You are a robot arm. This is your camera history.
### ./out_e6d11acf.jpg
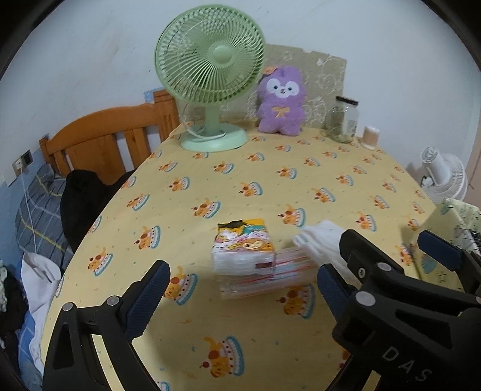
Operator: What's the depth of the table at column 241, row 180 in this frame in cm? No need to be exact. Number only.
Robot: 30
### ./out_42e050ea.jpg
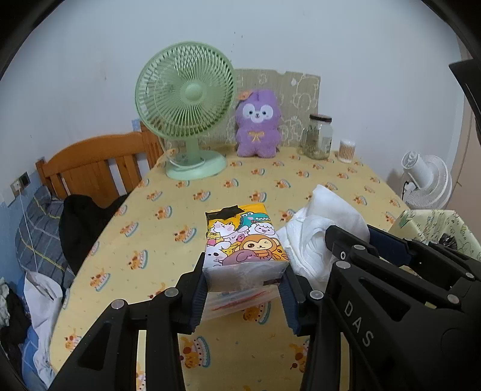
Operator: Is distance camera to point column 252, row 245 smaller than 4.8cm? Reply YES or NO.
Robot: NO
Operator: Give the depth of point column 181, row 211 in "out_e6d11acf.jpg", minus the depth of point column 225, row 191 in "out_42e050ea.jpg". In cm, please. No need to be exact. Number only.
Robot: -15
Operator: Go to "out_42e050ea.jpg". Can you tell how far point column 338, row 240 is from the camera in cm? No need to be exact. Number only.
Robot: 11
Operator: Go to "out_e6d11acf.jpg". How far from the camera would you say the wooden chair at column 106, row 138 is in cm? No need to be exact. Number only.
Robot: 57
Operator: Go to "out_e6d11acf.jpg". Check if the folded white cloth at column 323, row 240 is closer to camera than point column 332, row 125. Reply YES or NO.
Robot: YES
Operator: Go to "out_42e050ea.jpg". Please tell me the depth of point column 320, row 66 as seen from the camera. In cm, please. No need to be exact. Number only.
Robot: 45
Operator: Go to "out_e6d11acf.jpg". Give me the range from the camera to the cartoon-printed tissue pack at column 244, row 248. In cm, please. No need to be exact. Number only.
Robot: 15
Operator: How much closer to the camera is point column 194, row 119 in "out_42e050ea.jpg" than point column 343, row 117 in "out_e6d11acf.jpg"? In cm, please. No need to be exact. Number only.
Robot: 10
